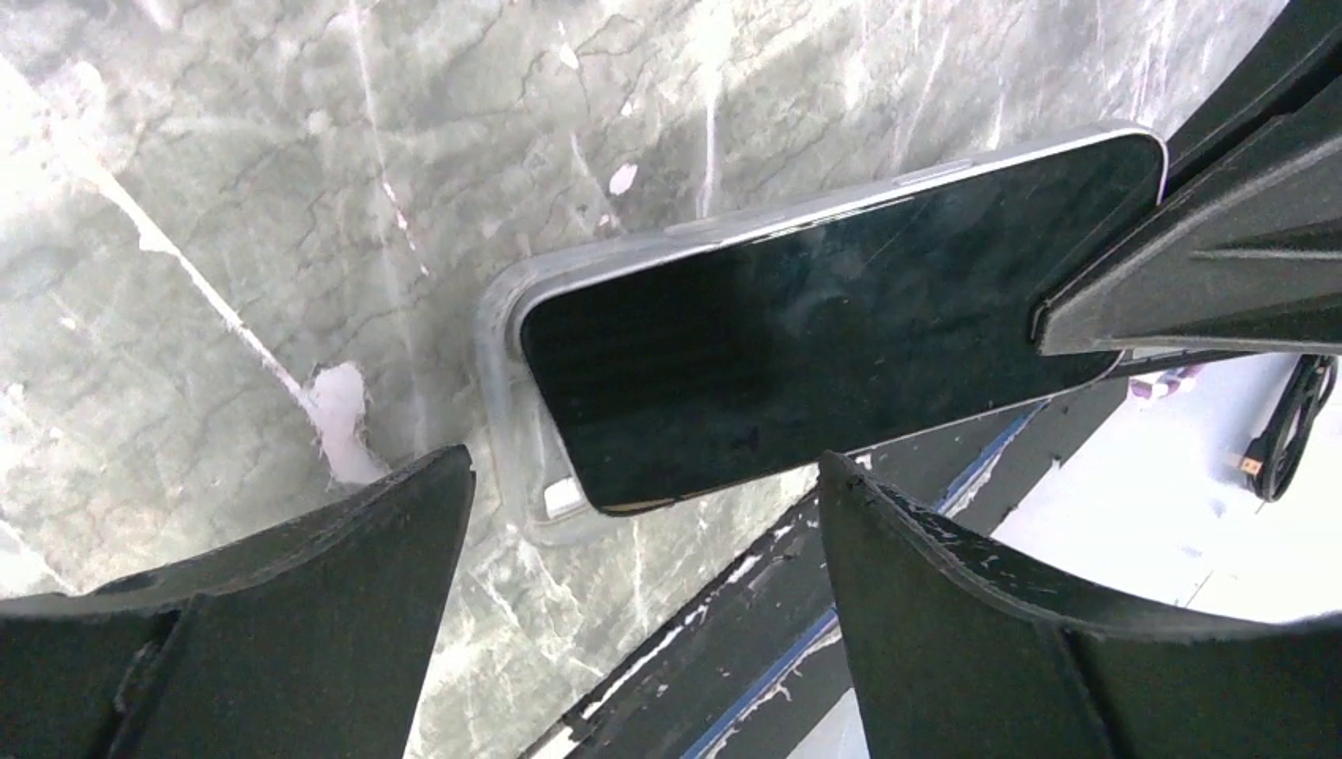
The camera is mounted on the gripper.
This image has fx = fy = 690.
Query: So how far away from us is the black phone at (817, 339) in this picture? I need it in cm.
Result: Around 16.0 centimeters.
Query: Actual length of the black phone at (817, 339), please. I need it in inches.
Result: Best guess, 5.2 inches.
